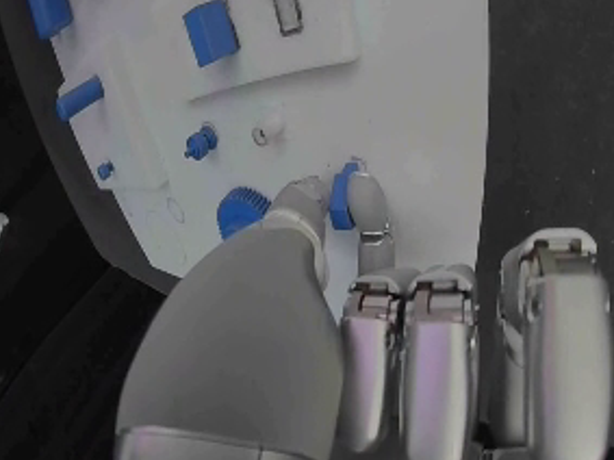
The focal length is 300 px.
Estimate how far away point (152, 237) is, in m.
0.312
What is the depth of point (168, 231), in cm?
28.2
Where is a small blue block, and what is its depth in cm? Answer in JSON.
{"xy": [211, 31], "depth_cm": 11.2}
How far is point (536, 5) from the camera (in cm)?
7.6
